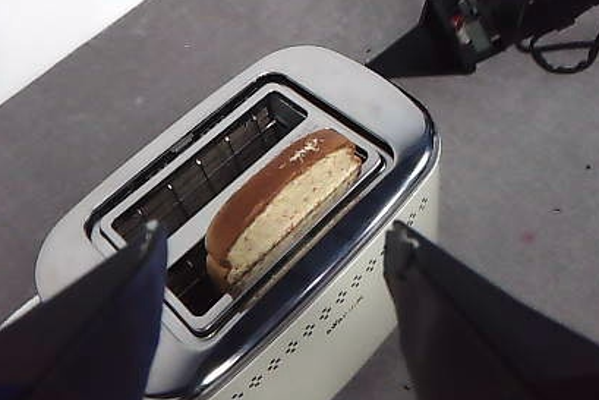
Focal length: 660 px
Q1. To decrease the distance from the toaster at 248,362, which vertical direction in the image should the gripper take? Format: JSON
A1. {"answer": "down"}

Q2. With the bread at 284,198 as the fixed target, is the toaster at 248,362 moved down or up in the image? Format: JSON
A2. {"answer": "up"}

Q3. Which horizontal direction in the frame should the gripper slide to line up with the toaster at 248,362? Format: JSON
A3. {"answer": "left"}

